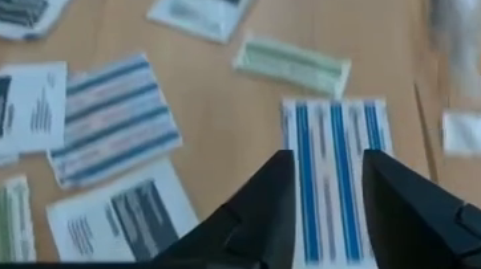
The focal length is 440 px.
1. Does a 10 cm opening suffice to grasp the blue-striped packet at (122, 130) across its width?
yes
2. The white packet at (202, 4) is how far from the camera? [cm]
around 25.4 cm
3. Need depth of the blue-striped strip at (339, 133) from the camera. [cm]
around 21.8 cm
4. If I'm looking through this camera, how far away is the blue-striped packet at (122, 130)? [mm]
around 212 mm
